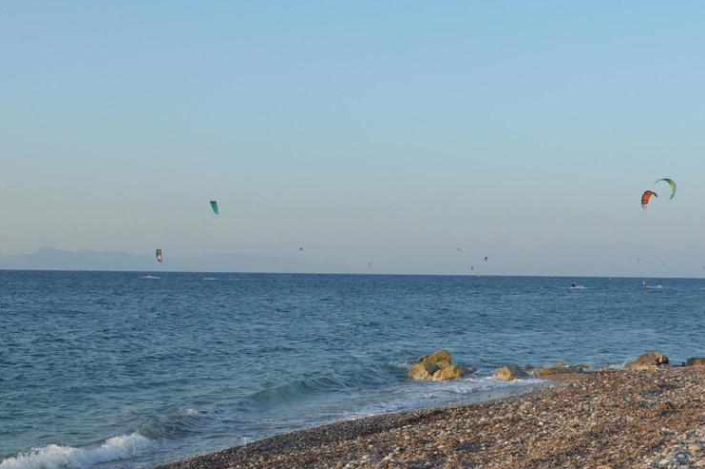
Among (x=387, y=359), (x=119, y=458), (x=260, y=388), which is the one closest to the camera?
(x=119, y=458)

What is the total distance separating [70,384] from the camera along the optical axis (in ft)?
93.9

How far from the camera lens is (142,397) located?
26435 mm

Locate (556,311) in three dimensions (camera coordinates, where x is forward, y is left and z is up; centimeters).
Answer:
(7609, -2065, -785)

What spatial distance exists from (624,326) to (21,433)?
45231 mm

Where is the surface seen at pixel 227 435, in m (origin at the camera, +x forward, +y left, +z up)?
(20.78, 3.20, -5.31)

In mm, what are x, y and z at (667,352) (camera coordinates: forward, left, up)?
(37748, -16207, -6081)

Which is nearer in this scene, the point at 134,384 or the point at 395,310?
the point at 134,384

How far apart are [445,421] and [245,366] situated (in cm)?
1729

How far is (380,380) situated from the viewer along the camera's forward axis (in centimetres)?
3066

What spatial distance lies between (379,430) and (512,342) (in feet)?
90.7

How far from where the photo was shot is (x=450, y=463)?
12.7 metres

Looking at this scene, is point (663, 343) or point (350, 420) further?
point (663, 343)

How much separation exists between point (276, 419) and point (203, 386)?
644cm

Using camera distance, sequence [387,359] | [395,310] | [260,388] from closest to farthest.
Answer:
[260,388] < [387,359] < [395,310]

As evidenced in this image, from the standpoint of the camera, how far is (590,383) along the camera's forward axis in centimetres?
2422

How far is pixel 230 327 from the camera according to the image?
2117 inches

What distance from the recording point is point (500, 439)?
1455 cm

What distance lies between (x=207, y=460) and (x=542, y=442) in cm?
729

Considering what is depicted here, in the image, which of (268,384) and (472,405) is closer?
(472,405)

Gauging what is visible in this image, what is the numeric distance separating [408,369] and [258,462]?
18.0 metres

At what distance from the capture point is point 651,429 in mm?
13626

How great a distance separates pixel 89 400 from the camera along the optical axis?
2576 centimetres
